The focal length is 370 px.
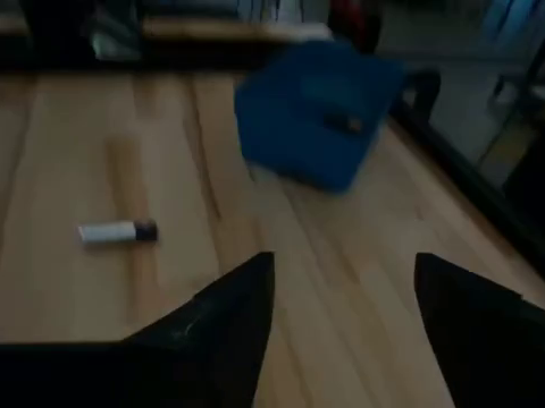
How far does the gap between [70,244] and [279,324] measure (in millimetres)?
156

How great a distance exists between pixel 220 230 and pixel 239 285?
0.209m

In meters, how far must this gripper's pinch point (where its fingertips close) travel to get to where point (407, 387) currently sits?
0.151

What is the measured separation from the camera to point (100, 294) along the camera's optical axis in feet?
0.794

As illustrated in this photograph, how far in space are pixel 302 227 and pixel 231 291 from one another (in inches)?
8.81

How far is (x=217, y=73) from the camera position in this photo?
0.482 m

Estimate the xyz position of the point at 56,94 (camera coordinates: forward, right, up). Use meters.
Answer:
(0.405, -0.224, 0.114)

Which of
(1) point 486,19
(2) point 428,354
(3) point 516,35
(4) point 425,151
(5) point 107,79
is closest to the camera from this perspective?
(2) point 428,354

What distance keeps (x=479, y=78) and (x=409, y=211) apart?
295.5 cm

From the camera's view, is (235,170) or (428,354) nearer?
(428,354)

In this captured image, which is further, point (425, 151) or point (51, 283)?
point (425, 151)

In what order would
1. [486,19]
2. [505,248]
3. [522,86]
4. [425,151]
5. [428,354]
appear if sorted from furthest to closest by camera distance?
[486,19], [522,86], [425,151], [505,248], [428,354]

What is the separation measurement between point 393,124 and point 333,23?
8.064 feet

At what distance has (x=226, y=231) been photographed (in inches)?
11.41

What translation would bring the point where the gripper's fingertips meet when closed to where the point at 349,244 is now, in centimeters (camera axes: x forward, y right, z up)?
(18.4, 4.0, -1.3)

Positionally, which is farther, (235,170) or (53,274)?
(235,170)

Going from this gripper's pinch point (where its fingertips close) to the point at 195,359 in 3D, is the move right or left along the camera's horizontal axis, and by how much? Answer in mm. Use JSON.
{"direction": "left", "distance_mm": 32}

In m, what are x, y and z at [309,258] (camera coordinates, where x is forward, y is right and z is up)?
(0.277, 0.029, -0.042)

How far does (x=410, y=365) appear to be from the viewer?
0.729ft

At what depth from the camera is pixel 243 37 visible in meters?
0.537

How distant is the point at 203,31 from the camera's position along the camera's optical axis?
1.774 feet

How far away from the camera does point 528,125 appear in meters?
2.157

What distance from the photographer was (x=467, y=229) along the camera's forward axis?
12.43 inches

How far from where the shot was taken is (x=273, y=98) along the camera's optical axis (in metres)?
0.385

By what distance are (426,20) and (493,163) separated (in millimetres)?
2498

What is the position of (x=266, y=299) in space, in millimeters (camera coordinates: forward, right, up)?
(95, -1, -25)

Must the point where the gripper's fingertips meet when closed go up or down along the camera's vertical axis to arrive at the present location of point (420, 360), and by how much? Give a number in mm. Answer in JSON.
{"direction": "down", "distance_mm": 81}
